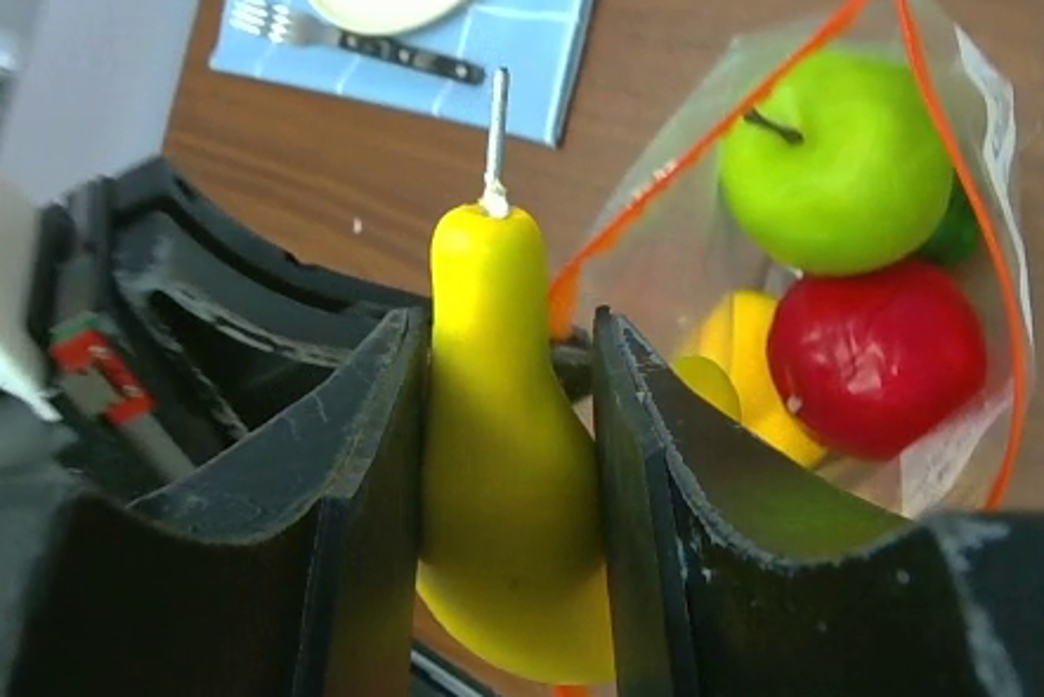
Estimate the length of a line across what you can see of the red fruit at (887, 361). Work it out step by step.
Actual size ~ 7.3 cm
Edge pixels: (775, 382), (987, 344)
Apparent size = sqrt((987 - 775)**2 + (382 - 344)**2) = 215 px
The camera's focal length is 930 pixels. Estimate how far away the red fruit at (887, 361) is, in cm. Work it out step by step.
Depth = focal length * actual size / apparent size = 930 * 7.3 / 215 = 31.6 cm
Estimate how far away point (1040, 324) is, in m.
0.38
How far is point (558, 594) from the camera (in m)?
0.13
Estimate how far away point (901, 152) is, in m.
0.29
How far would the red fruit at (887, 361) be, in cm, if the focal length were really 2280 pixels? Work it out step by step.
Depth = focal length * actual size / apparent size = 2280 * 7.3 / 215 = 77.4 cm
